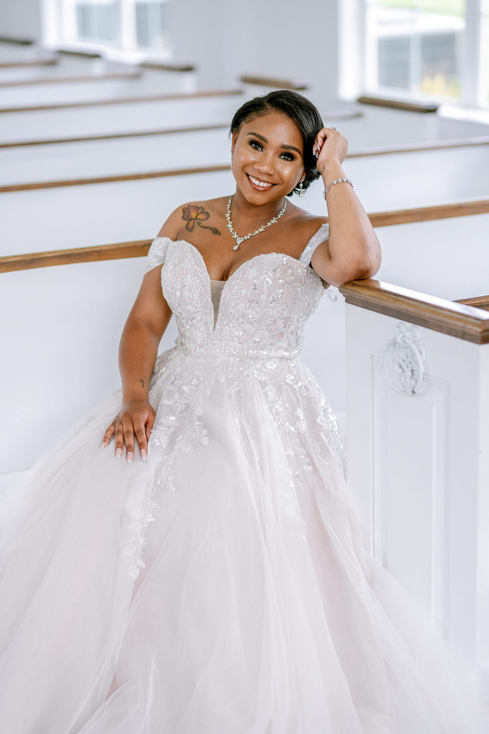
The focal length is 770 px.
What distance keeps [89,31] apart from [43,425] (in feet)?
26.5

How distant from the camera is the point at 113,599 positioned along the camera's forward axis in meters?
1.40

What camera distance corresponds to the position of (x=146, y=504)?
58.5 inches

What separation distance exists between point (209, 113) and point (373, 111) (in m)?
1.03

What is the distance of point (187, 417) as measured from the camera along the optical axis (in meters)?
1.66

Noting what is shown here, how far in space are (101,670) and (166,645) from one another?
0.38ft

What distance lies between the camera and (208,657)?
4.33 feet

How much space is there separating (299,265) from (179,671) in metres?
0.88

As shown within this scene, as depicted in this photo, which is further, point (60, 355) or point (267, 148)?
point (60, 355)

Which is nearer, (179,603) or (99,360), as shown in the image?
(179,603)

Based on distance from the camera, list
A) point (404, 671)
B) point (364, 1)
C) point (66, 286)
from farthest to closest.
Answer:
point (364, 1)
point (66, 286)
point (404, 671)

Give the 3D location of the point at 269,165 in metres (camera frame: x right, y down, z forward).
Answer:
(0.06, -0.45, 1.73)

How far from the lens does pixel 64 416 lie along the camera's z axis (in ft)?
7.25

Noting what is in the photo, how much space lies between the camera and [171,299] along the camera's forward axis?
183cm

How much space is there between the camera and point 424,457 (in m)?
1.46

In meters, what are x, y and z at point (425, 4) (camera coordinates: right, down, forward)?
(1.17, -2.34, 4.99)

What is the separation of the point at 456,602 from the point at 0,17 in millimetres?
10205

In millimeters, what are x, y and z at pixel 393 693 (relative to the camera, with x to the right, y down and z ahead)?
(257, 561, 1330)

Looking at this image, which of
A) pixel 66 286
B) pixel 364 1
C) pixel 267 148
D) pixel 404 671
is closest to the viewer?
pixel 404 671

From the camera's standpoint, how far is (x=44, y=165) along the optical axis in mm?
3883

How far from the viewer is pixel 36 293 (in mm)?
2107

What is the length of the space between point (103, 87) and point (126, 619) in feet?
16.9

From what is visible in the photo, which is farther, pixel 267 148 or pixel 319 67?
pixel 319 67
